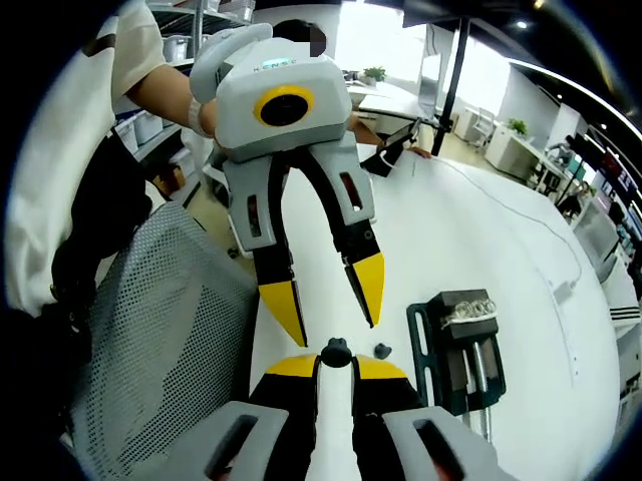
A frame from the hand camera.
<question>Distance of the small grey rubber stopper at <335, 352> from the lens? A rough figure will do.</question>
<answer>It's about 12 centimeters away.</answer>
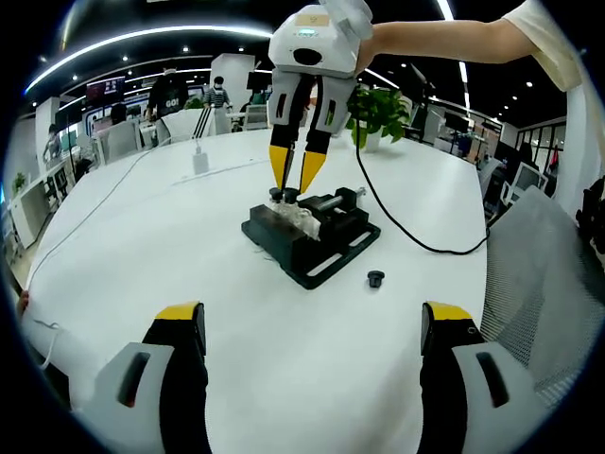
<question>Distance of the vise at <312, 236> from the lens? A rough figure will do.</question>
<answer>It's about 21 centimeters away.</answer>
